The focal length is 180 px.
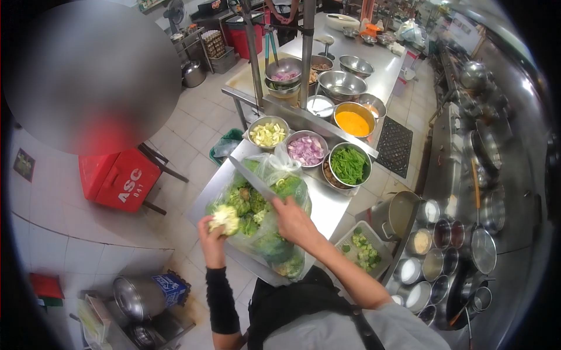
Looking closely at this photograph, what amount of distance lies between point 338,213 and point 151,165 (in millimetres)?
1362

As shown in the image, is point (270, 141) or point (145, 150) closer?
point (270, 141)

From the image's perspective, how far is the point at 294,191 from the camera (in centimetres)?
53.9

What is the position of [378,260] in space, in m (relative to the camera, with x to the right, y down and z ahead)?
(0.644, 0.560, 1.034)

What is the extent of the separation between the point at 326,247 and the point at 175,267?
1794mm

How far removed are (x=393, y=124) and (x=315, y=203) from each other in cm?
199.2

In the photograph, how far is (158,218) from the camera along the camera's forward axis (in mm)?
1598

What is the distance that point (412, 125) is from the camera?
2013 millimetres

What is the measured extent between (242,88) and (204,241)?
915mm

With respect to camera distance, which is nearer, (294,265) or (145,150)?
(294,265)

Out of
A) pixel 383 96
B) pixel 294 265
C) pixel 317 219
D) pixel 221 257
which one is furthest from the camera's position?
pixel 383 96

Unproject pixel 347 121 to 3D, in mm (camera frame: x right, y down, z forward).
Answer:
(296, -281, 802)

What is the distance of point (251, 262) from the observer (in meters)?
0.578

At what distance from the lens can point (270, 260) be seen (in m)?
0.493

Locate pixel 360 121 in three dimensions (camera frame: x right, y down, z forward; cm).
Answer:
(36.4, -28.0, 78.9)

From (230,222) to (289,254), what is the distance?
0.198 m

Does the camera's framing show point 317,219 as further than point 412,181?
No

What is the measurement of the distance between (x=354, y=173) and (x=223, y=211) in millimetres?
470

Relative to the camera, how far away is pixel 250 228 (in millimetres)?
567

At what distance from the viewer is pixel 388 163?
1.775 m

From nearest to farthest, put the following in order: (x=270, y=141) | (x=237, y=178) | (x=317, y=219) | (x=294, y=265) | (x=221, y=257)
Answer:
(x=221, y=257) → (x=294, y=265) → (x=237, y=178) → (x=317, y=219) → (x=270, y=141)

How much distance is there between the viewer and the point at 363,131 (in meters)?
0.758

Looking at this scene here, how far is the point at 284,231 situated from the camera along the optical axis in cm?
42.0
